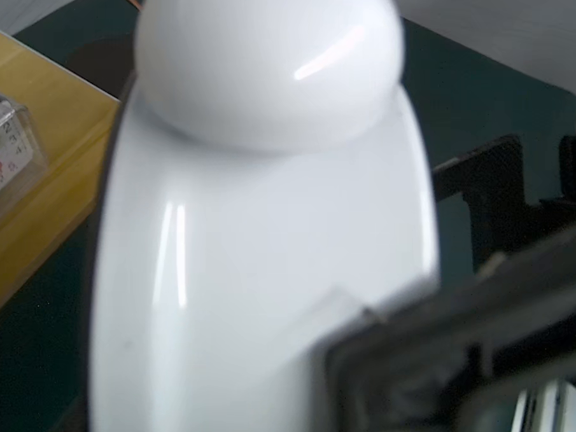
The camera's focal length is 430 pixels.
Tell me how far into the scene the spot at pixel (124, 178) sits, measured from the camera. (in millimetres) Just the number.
62
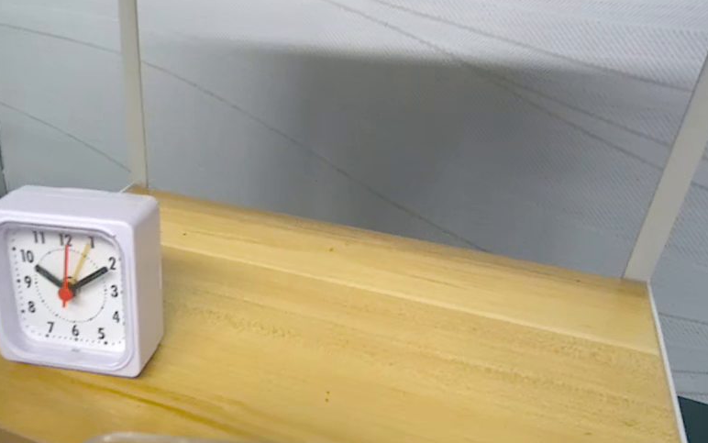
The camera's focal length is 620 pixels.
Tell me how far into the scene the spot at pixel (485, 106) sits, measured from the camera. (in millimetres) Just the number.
495
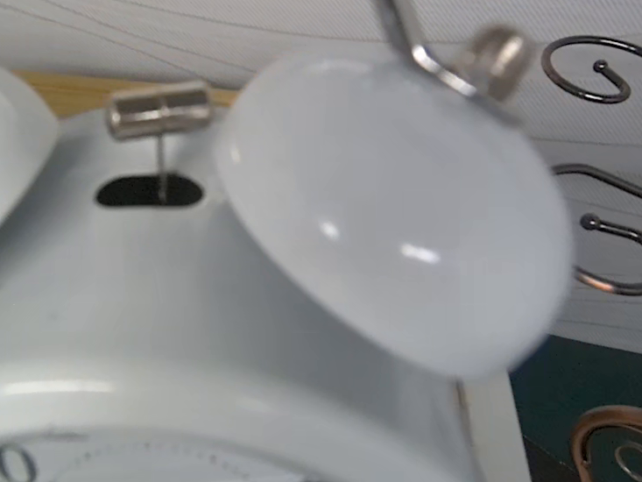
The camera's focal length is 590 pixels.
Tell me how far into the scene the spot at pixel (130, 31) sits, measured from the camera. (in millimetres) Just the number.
442
